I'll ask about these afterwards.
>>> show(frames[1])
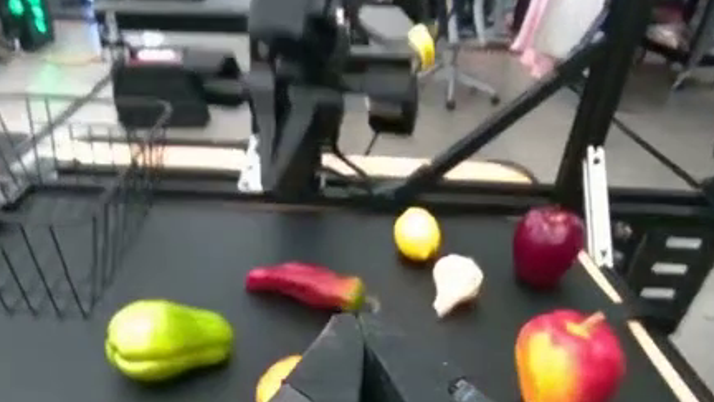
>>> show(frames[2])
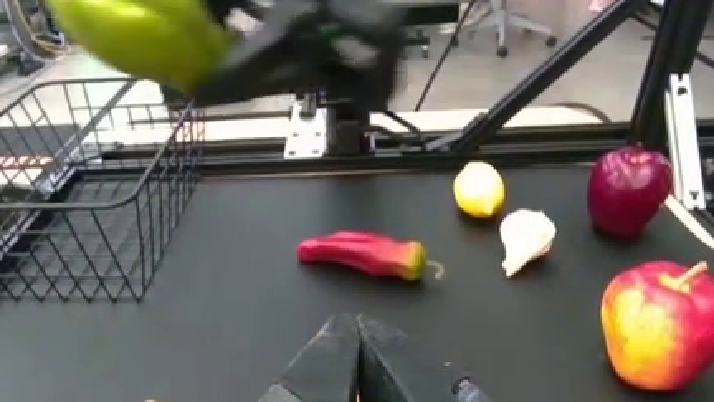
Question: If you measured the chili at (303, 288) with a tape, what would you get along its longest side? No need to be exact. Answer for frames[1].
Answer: Approx. 5in

